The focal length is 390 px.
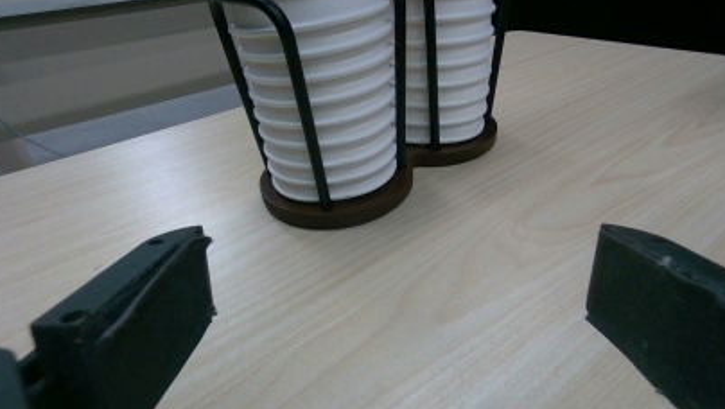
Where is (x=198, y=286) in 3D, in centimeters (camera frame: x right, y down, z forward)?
(-3.6, 1.8, 8.7)

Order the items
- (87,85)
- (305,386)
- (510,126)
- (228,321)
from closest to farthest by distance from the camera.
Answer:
1. (305,386)
2. (228,321)
3. (510,126)
4. (87,85)

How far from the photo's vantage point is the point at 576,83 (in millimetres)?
411

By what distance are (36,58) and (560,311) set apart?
1530 millimetres

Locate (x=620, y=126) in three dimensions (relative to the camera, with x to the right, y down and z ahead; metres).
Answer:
(0.214, -0.065, 0.319)

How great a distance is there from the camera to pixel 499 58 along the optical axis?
0.290 m

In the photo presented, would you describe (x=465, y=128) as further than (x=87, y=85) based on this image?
No

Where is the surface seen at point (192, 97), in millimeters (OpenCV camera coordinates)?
(-629, -397, 1455)

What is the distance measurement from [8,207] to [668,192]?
1.473ft

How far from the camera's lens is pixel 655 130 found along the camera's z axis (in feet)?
1.016

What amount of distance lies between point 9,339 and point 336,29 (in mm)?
209

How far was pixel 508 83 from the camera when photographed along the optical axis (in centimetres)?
42.8

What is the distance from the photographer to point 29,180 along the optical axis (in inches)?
12.44

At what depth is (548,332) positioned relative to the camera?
161 millimetres

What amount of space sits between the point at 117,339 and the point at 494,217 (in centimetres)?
20.7

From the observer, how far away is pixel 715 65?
42.5 cm

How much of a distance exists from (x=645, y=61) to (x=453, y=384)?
1.609 ft

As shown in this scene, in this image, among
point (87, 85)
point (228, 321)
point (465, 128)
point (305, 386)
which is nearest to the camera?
point (305, 386)

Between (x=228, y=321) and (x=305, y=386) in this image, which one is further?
(x=228, y=321)

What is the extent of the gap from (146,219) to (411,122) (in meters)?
0.192

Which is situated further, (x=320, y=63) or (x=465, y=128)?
(x=465, y=128)

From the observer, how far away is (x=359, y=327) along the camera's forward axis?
172 millimetres

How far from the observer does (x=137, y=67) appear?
1317 millimetres
